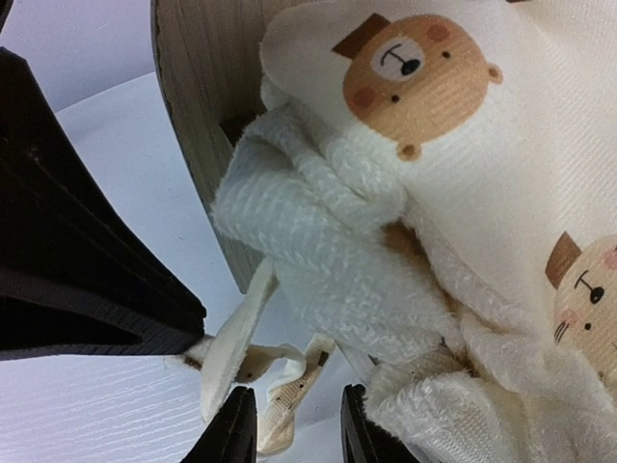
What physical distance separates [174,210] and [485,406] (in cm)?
23.9

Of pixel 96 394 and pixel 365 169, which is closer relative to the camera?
pixel 365 169

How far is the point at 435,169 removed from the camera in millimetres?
46

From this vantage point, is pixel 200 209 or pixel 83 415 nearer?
pixel 83 415

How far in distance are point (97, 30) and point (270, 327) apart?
0.424m

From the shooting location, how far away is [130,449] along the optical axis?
143mm

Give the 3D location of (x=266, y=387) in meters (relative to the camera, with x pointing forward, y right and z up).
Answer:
(0.166, -0.019, -0.084)

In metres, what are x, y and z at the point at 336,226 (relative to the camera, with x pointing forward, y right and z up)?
(0.049, 0.005, 0.001)

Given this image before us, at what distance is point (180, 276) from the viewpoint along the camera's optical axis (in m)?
0.208

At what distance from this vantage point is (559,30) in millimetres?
60

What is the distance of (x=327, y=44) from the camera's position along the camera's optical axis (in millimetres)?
54

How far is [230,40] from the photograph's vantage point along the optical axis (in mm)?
80

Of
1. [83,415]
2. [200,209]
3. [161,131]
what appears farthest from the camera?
[161,131]

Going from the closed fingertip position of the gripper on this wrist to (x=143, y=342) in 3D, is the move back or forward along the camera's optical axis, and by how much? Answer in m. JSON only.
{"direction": "back", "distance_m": 0.025}

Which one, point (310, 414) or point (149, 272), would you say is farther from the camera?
point (310, 414)

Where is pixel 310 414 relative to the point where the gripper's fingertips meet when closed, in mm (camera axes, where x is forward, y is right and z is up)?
(65, 5, -45)

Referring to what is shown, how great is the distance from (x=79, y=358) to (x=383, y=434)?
7.91 inches

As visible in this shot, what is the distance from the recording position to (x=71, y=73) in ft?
1.127

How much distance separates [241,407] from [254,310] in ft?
0.106

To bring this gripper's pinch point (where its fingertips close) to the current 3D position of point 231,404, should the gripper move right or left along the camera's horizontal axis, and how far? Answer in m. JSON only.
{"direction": "left", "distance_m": 0.018}

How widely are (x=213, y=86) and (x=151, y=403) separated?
17.0 centimetres

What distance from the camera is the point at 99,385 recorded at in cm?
16.4

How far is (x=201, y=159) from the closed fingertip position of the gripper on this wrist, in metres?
0.086

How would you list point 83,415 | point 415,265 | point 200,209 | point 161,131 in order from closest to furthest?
point 415,265, point 83,415, point 200,209, point 161,131

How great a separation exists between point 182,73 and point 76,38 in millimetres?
406

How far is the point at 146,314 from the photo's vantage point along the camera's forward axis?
65 millimetres

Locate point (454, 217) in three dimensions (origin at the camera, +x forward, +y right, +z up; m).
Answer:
(0.046, 0.023, 0.002)
